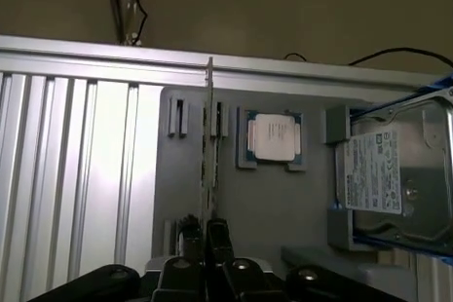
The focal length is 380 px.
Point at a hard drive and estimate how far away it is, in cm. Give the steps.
Pixel: (401, 165)
Opposite edges: (409, 98), (409, 247)
Apparent span = 247 − 98 = 149 px
Physical span ≈ 10.2 cm
Depth = focal length × physical span ÷ apparent span = 380 × 10.2 ÷ 149 = 26.0 cm
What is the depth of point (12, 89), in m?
0.35
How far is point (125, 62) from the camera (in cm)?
37.5
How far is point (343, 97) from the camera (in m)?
0.38
